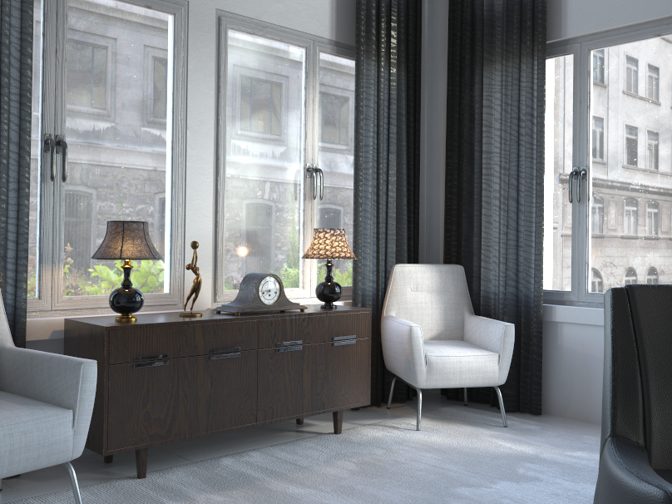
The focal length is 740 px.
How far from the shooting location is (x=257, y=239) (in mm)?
3849

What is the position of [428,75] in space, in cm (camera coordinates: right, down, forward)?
(60, -114, 471)

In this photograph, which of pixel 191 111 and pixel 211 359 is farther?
pixel 191 111

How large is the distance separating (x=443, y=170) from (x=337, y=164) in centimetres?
81

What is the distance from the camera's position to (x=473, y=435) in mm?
3609

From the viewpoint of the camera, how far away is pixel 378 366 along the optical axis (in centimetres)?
421

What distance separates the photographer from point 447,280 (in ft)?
14.0

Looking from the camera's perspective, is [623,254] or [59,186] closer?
[59,186]

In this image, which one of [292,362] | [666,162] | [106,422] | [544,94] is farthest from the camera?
[544,94]

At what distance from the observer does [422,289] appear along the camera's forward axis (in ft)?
13.9

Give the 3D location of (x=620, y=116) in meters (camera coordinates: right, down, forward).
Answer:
(1.50, -0.72, 3.85)

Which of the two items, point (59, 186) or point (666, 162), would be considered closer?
point (59, 186)

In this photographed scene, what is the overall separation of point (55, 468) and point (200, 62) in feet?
6.37

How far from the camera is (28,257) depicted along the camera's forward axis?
121 inches

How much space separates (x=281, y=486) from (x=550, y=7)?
9.71 feet

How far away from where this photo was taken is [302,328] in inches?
133

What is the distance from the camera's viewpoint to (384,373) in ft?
14.2

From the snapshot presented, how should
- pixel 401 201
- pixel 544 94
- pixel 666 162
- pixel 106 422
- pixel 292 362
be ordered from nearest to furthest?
pixel 106 422 < pixel 292 362 < pixel 666 162 < pixel 544 94 < pixel 401 201

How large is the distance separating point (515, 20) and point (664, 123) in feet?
3.37

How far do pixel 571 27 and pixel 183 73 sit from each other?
6.93 ft

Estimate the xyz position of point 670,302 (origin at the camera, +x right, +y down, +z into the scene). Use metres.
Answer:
(0.97, 0.15, 2.12)

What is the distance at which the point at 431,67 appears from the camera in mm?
4728

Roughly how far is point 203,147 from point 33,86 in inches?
32.4
